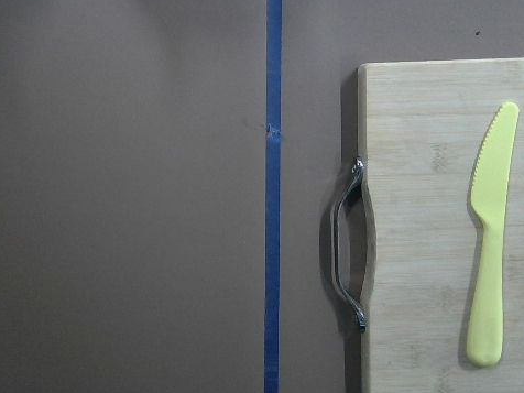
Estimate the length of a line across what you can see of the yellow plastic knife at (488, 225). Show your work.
Physical span ≈ 16.9 cm
Opposite edges: (479, 365), (496, 112)
Apparent span = √((496 - 479)² + (365 - 112)²) = 254 px
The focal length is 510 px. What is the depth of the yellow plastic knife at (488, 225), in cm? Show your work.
Depth = focal length × physical span / apparent span = 510 × 16.9 / 254 = 33.9 cm
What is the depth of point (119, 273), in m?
0.35
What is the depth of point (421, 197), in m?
0.34
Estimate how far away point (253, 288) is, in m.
0.35
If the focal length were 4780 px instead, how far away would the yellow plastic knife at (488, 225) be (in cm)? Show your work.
Depth = focal length × physical span / apparent span = 4780 × 16.9 / 254 = 318.0 cm
